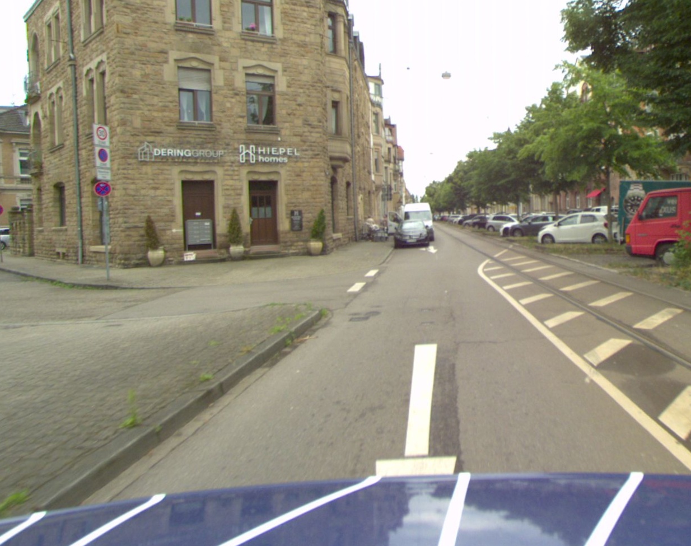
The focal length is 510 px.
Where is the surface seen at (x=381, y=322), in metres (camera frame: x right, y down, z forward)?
(0.66, 0.80, 8.55)

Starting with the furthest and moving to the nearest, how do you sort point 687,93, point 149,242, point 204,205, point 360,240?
point 360,240 → point 204,205 → point 149,242 → point 687,93

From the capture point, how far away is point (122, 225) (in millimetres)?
19555

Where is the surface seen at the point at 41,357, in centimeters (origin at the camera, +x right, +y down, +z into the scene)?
(-349, 96, 732)

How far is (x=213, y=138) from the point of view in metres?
20.0

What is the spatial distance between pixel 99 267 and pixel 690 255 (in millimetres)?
20423

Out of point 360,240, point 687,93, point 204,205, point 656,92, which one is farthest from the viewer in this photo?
point 360,240

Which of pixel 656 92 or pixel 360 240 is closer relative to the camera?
pixel 656 92

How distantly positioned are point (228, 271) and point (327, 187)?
5.92 m

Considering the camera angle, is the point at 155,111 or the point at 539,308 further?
the point at 155,111

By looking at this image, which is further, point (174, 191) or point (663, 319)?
point (174, 191)

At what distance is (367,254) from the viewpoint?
2291cm

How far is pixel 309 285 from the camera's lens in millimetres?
14162

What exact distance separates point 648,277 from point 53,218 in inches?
1004

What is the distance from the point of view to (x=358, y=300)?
35.7 feet

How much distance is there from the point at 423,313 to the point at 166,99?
1473 cm

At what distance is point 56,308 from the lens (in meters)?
12.9

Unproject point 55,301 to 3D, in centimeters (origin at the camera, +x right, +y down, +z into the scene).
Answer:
(-660, 57, 1431)

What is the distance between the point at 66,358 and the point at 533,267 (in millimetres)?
11339

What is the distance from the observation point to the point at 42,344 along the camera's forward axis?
28.1ft

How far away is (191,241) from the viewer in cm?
2049

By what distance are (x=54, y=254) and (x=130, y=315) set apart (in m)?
18.0

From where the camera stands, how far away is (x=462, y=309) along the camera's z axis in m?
8.79
